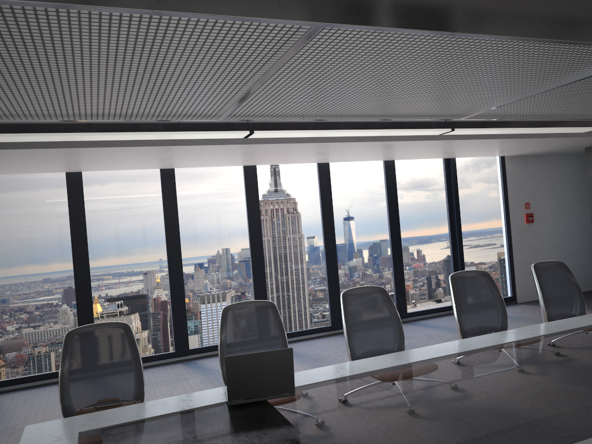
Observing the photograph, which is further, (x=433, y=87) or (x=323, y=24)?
(x=433, y=87)

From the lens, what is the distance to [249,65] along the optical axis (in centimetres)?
197

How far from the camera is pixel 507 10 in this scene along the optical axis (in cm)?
183

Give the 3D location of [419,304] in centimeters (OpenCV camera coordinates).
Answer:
(199, 133, 825)

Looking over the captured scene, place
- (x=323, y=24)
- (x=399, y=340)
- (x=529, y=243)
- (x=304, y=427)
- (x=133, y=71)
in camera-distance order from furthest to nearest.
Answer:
(x=529, y=243) > (x=399, y=340) > (x=304, y=427) > (x=133, y=71) > (x=323, y=24)

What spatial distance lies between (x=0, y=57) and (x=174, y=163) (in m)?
4.61

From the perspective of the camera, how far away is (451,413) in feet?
7.87

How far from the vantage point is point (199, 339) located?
6.94m

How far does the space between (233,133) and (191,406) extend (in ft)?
7.06

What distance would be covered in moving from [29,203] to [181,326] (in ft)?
8.00

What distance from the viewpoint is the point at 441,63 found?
2.15 metres

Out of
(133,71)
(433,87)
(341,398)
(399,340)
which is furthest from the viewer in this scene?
(399,340)

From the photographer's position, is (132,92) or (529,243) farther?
(529,243)

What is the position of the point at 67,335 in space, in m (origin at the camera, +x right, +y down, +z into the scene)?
(-1.40, 0.69, 3.14)

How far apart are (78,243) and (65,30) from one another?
5384mm

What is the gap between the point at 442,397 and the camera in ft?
8.59

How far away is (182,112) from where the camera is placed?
265cm

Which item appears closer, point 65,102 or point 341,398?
point 65,102

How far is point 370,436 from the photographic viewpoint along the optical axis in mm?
2221

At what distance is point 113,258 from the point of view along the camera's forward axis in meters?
6.57

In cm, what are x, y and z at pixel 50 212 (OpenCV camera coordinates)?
(-303, -12, 632)

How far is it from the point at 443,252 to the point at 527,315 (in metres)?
1.56

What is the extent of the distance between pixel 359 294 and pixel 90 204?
4.11m
